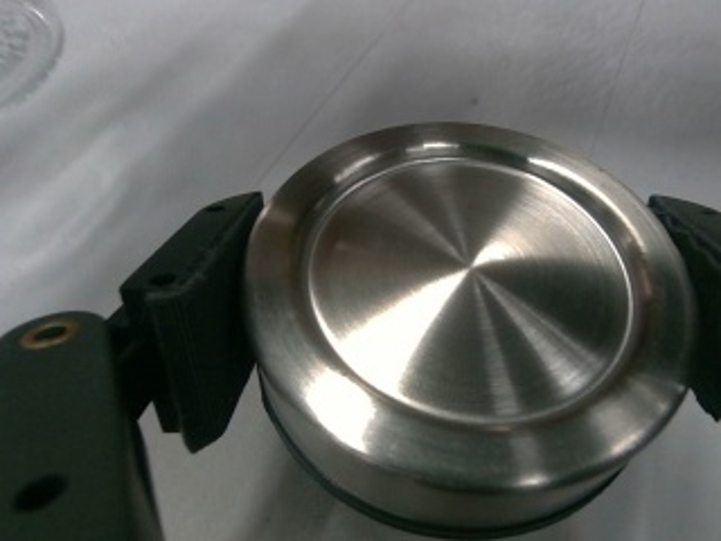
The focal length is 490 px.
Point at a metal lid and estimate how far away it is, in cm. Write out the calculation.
Position in the image: (472, 321)
Edges: (251, 325), (692, 325)
Apparent size = 692 − 251 = 441 px
True size ≈ 7.0 cm
Depth = focal length × true size ÷ apparent size = 490 × 7.0 ÷ 441 = 7.8 cm
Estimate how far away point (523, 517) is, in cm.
7.1
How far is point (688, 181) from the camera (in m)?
0.167
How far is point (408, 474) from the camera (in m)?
0.063
